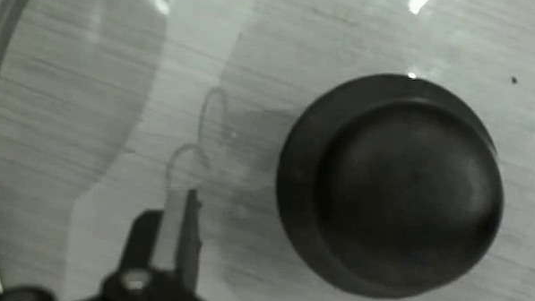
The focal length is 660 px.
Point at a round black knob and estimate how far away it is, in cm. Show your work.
Position in the image: (391, 193)
Endpoints: (279, 209), (496, 163)
Size in the image = √((496 - 279)² + (209 - 163)²) = 222 px
True size ≈ 6.0 cm
Depth = focal length × true size / size in the image = 660 × 6.0 / 222 = 17.8 cm
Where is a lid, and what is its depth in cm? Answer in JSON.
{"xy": [383, 27], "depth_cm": 20.8}
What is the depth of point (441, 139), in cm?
17.3
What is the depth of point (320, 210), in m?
0.176
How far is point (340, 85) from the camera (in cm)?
19.7
